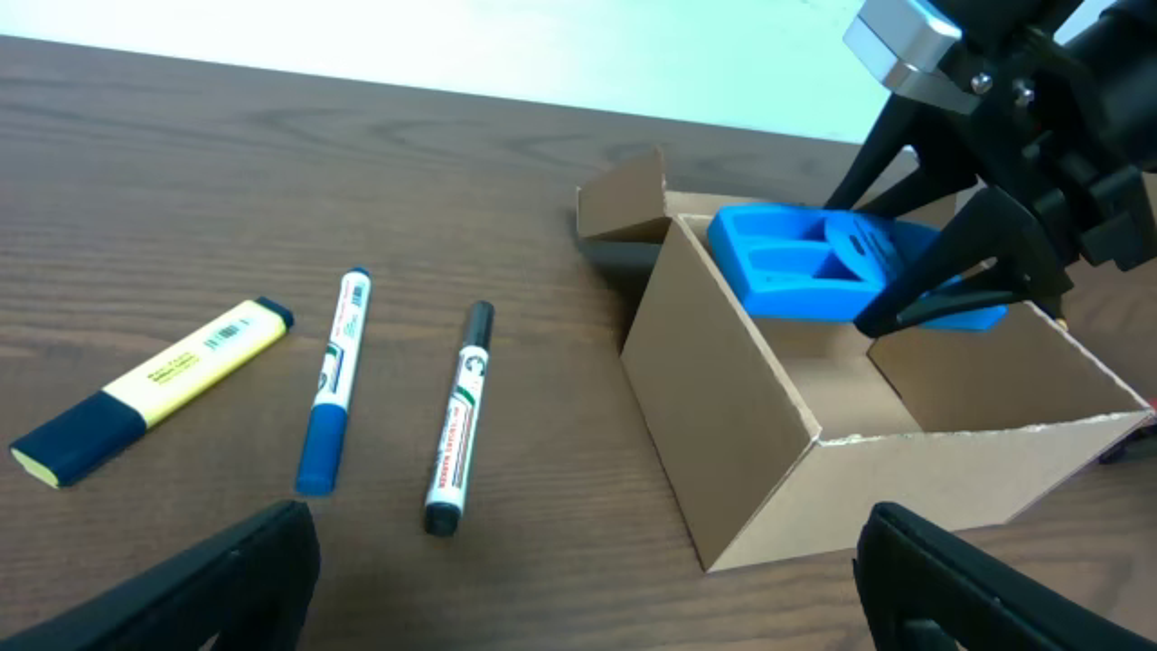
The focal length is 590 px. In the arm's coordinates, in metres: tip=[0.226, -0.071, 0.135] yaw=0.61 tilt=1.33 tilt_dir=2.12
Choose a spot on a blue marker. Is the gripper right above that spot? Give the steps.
Blue marker: pixel (338, 364)
Spot straight below the gripper: below the image
Gap right in the image ≈ -0.085 m
Gap up in the image ≈ 0.149 m
Image right, in the arm's axes = (cos(yaw), sin(yaw)) = (cos(0.61), sin(0.61)) = (0.820, 0.573)
Image up, in the arm's axes = (-sin(yaw), cos(yaw)) = (-0.573, 0.820)
Move = gap right × image right + gap up × image up = -0.085 × (0.820, 0.573) + 0.149 × (-0.573, 0.820) = (-0.155, 0.073) m
Goal = tip + move = (0.226, -0.071) + (-0.155, 0.073) = (0.071, 0.002) m
Length of the move = √((-0.155)² + 0.073²) = 0.171 m
Lined up (within 0.02 m)? 0.171 ≥ 0.02, so no
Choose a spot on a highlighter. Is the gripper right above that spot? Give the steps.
Highlighter: pixel (62, 451)
Spot straight below the gripper: below the image
Gap right in the image ≈ -0.166 m
Gap up in the image ≈ 0.083 m
Image right, in the arm's axes = (cos(yaw), sin(yaw)) = (cos(0.61), sin(0.61)) = (0.820, 0.573)
Image up, in the arm's axes = (-sin(yaw), cos(yaw)) = (-0.573, 0.820)
Move = gap right × image right + gap up × image up = -0.166 × (0.820, 0.573) + 0.083 × (-0.573, 0.820) = (-0.184, -0.027) m
Goal = tip + move = (0.226, -0.071) + (-0.184, -0.027) = (0.042, -0.098) m
Length of the move = √((-0.184)² + (-0.027)²) = 0.186 m
Lined up (within 0.02 m)? 0.186 ≥ 0.02, so no
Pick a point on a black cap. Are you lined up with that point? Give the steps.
Black cap: pixel (443, 514)
Spot straight below the gripper: below the image
Gap right in the image ≈ -0.023 m
Gap up in the image ≈ 0.080 m
Image right, in the arm's axes = (cos(yaw), sin(yaw)) = (cos(0.61), sin(0.61)) = (0.820, 0.573)
Image up, in the arm's axes = (-sin(yaw), cos(yaw)) = (-0.573, 0.820)
Move = gap right × image right + gap up × image up = -0.023 × (0.820, 0.573) + 0.080 × (-0.573, 0.820) = (-0.065, 0.052) m
Goal = tip + move = (0.226, -0.071) + (-0.065, 0.052) = (0.161, -0.019) m
Length of the move = √((-0.065)² + 0.052²) = 0.083 m
Lined up (within 0.02 m)? 0.083 ≥ 0.02, so no
